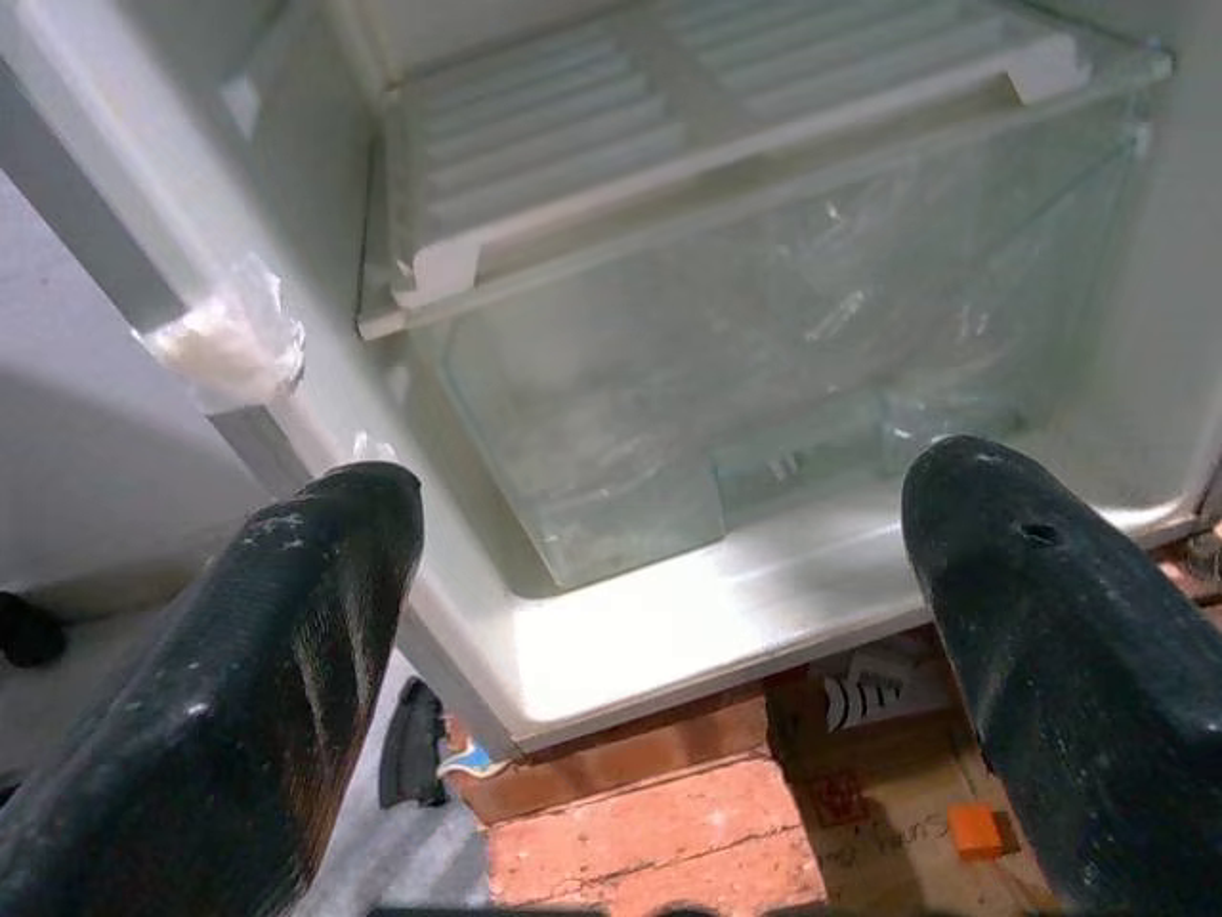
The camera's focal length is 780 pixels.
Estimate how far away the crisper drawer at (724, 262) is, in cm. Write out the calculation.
Physical span ~ 34.5 cm
Endpoints: (432, 353), (1143, 132)
Apparent span = sqrt((1143 - 432)**2 + (353 - 132)**2) = 745 px
Distance = focal length * physical span / apparent span = 780 * 34.5 / 745 = 36.1 cm
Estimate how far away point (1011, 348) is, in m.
0.45
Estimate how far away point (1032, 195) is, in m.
0.37
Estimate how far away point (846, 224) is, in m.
0.36
